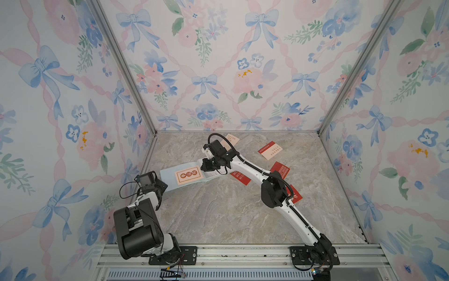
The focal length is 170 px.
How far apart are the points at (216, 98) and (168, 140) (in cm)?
43.3
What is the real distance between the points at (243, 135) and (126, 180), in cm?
76.4
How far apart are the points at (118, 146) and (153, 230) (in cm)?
59.7
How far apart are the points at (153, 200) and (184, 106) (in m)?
0.647
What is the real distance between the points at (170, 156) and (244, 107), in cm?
56.3
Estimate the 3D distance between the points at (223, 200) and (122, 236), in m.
0.547
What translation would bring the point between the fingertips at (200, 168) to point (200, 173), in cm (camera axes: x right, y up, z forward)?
-0.3, -2.6, 0.3
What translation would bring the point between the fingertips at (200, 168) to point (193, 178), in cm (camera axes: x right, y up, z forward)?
-3.9, -5.1, -2.6
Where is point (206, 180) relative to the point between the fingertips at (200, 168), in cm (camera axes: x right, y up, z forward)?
3.0, -6.7, -0.3
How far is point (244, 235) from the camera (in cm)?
81.4
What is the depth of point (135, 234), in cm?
45.0
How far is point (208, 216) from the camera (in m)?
0.867
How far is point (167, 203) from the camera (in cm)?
90.4
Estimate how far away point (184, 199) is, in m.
0.920
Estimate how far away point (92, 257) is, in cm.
70.5
